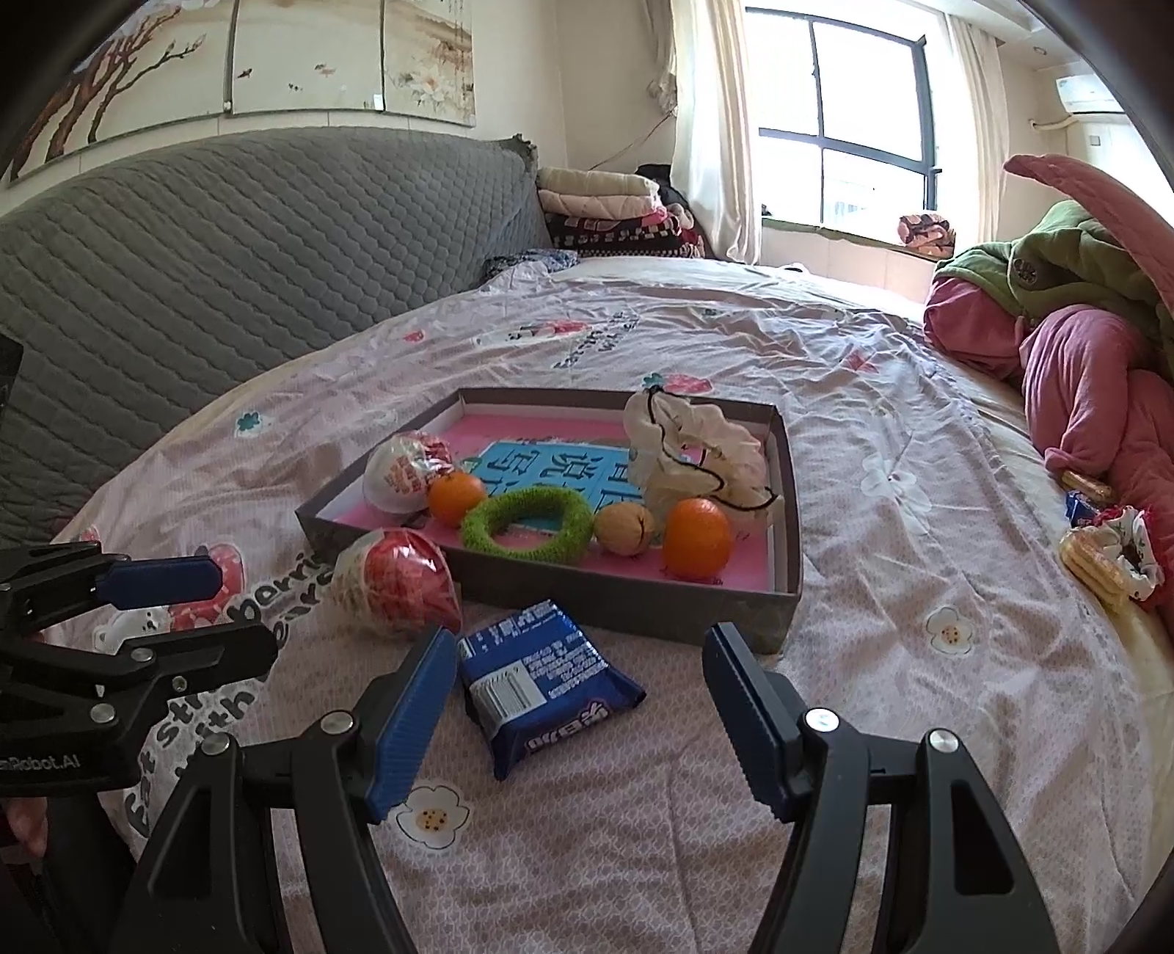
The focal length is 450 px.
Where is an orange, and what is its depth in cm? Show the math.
Location: (698, 538)
Edge pixels: (662, 539), (732, 539)
Span in the image = 732 - 662 = 70 px
Physical span ≈ 3.4 cm
Depth = focal length * physical span / span in the image = 450 * 3.4 / 70 = 21.9 cm
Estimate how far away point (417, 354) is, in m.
0.59
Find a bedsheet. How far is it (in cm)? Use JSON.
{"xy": [625, 839], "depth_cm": 12.9}
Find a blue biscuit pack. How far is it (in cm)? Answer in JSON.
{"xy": [536, 680], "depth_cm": 16.6}
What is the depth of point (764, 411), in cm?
34.6
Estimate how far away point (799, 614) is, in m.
0.21
